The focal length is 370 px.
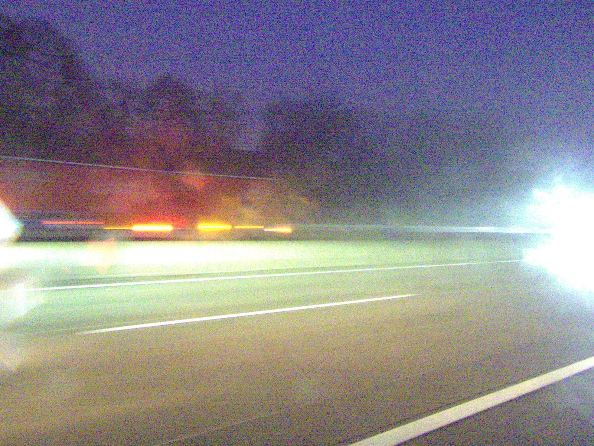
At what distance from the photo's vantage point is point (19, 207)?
18238 millimetres

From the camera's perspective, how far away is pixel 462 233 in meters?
21.0

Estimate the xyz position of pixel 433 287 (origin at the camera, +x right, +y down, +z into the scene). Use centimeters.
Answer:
(323, 148, 876)

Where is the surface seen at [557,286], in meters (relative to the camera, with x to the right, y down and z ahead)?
(6.63, 1.56, 9.51)

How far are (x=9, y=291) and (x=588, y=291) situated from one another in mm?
12722

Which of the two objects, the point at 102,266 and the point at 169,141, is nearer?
the point at 102,266

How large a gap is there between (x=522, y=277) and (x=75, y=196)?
68.3ft

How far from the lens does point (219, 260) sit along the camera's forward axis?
11.3 m

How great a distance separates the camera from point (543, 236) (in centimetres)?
2204

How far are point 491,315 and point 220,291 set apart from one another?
5.13m

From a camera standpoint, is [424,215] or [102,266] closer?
[102,266]

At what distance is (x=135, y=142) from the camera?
49.9 meters

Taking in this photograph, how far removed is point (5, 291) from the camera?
7.06 m

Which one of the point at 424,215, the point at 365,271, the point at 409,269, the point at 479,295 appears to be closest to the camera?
the point at 479,295

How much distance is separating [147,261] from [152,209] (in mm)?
12502

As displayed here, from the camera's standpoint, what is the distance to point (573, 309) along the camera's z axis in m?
6.88

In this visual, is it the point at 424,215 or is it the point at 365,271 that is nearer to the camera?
the point at 365,271

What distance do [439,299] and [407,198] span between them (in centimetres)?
5576

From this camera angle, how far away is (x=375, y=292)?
7867mm

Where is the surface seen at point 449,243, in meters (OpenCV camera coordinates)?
(7.15, 0.92, 17.50)

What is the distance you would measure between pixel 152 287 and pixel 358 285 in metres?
4.78

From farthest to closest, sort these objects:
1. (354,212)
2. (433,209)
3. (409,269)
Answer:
1. (433,209)
2. (354,212)
3. (409,269)

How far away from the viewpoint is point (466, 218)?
61768 millimetres
